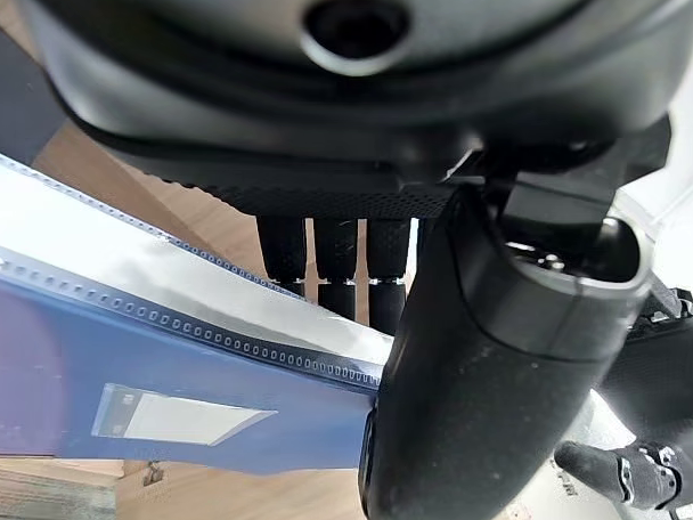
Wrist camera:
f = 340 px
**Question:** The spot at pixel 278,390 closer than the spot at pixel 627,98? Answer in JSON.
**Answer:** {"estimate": false}

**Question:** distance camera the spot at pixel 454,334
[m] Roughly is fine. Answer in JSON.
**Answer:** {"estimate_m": 0.06}

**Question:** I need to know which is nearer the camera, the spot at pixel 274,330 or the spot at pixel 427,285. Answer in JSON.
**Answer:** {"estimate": "spot at pixel 427,285"}

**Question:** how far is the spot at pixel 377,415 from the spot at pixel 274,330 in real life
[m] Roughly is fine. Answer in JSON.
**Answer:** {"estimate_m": 0.04}

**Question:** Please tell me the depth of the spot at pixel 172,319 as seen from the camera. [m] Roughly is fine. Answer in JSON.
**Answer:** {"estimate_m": 0.08}

